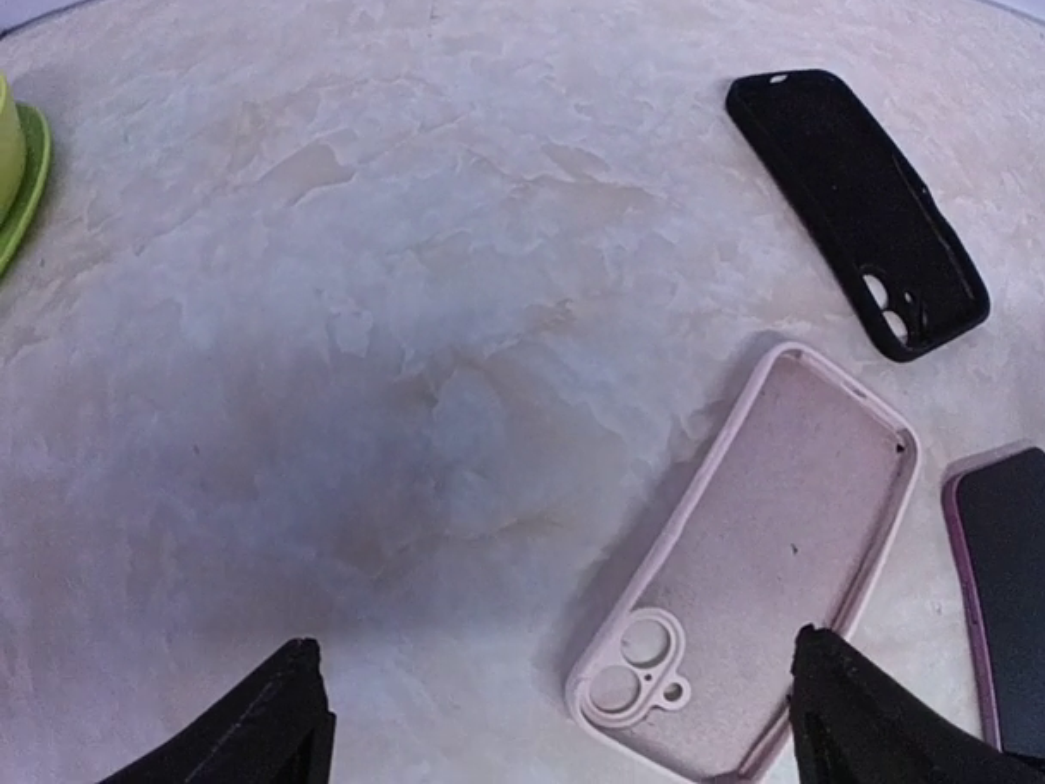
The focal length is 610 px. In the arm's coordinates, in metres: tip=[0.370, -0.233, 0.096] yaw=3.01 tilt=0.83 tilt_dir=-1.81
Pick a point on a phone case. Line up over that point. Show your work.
Phone case: at (774, 544)
Going straight down, the gripper lands at: (528, 638)
Error right in the picture ≈ 0.084 m
Error up in the picture ≈ 0.026 m
Picture right, in the arm's axes = (cos(yaw), sin(yaw)) = (cos(3.01), sin(3.01)) = (-0.991, 0.131)
Picture up, in the arm's axes = (-sin(yaw), cos(yaw)) = (-0.131, -0.991)
Move = error right · picture right + error up · picture up = 0.084 · (-0.991, 0.131) + 0.026 · (-0.131, -0.991) = (-0.087, -0.015) m
Target = tip + move = (0.370, -0.233) + (-0.087, -0.015) = (0.283, -0.248) m
Length of the move = √((-0.087)² + (-0.015)²) = 0.088 m
Lined up already (within 0.02 m)? 0.088 ≥ 0.02, so no
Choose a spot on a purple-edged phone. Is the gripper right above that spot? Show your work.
Purple-edged phone: at (1002, 508)
Going straight down, the gripper lands at: (528, 638)
Error right in the picture ≈ 0.193 m
Error up in the picture ≈ 0.029 m
Picture right, in the arm's axes = (cos(yaw), sin(yaw)) = (cos(3.01), sin(3.01)) = (-0.991, 0.131)
Picture up, in the arm's axes = (-sin(yaw), cos(yaw)) = (-0.131, -0.991)
Move = error right · picture right + error up · picture up = 0.193 · (-0.991, 0.131) + 0.029 · (-0.131, -0.991) = (-0.195, -0.003) m
Target = tip + move = (0.370, -0.233) + (-0.195, -0.003) = (0.175, -0.236) m
Length of the move = √((-0.195)² + (-0.003)²) = 0.195 m
Lined up (within 0.02 m)? 0.195 ≥ 0.02, so no
